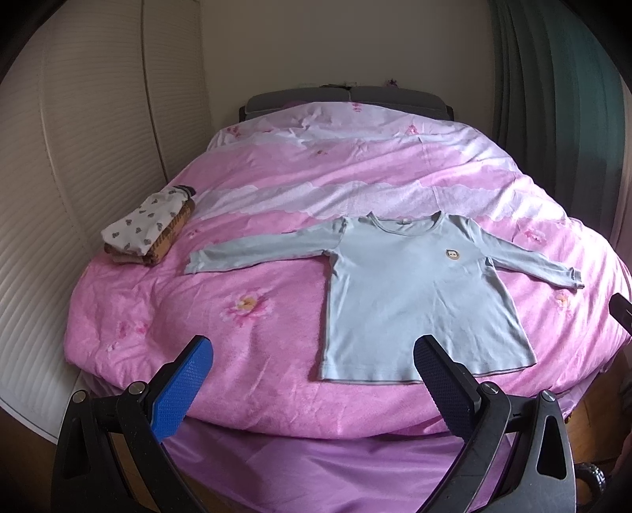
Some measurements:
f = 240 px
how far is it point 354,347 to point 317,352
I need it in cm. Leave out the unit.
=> 4.8
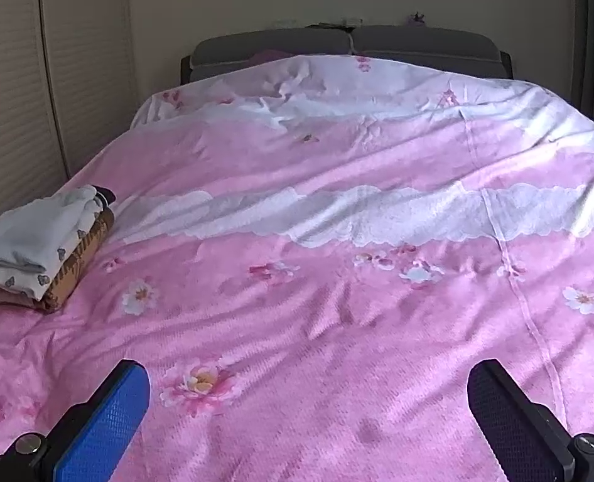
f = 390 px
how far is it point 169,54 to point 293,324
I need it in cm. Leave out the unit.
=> 233.7
